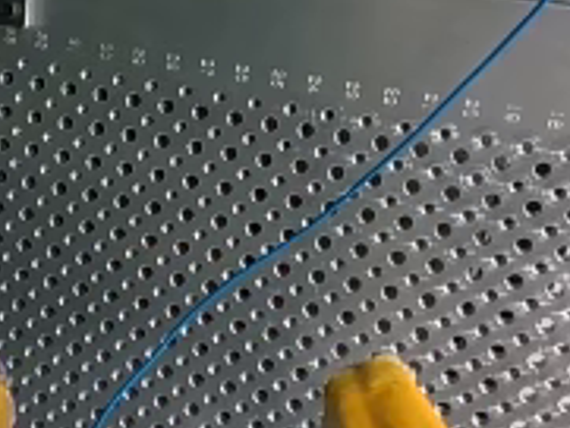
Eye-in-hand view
Point (x=174, y=306) is how far from point (x=420, y=155), in millimeters? Number only.
167

Roughly how far is point (x=33, y=275) from point (x=206, y=158) in the actual scene, in millimeters? Number only.
136

In the actual world, point (x=395, y=136) is how far from point (x=174, y=369), in millimeters? Number only.
190

